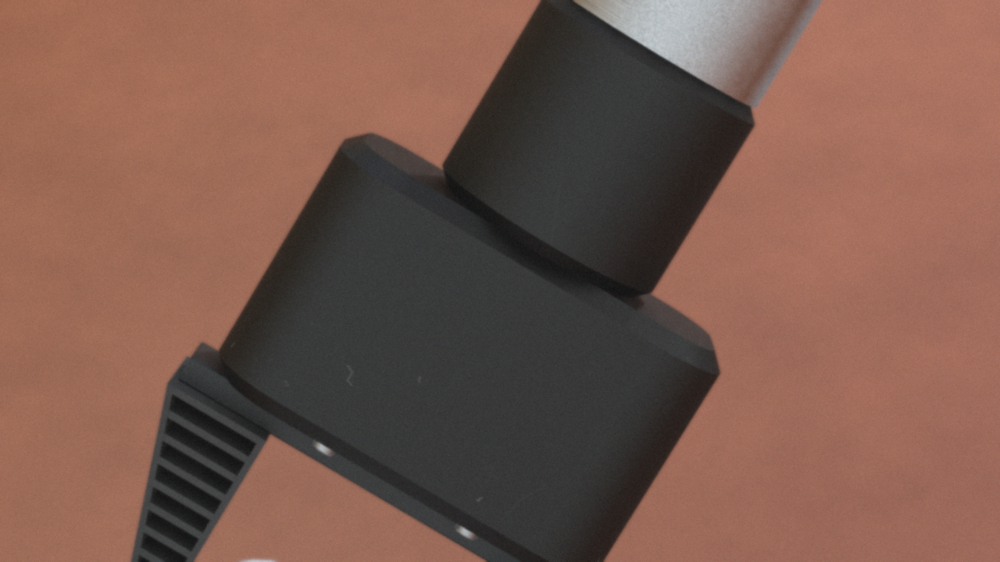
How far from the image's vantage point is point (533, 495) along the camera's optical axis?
0.599m

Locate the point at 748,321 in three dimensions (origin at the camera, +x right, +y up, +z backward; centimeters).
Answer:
(9.8, -1.6, -116.7)

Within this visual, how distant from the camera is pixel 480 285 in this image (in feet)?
1.946

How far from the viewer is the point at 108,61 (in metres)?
1.318

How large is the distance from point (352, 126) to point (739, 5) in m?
0.699

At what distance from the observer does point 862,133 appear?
1.262 m

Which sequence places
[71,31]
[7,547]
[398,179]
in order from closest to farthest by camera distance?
1. [398,179]
2. [7,547]
3. [71,31]

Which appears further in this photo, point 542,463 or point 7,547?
point 7,547

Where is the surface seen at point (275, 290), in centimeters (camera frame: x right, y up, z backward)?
(-4.6, -0.2, -60.0)

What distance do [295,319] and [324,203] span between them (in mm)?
24

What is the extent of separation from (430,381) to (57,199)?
2.193 ft

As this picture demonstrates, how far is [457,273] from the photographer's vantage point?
0.593 metres

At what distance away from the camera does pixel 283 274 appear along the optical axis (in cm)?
59.9

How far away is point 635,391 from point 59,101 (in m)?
0.739

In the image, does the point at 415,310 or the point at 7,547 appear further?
the point at 7,547

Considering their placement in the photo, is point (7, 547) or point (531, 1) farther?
point (531, 1)

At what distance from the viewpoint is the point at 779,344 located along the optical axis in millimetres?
1156

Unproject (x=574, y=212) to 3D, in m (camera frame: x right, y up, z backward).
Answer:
(0.015, 0.014, -0.589)

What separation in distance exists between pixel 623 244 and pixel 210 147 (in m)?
0.690

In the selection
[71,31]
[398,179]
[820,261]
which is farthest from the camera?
[71,31]

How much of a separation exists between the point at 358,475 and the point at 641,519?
1.565ft

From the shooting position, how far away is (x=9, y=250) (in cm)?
121.4

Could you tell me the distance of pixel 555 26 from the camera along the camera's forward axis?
59.4 cm
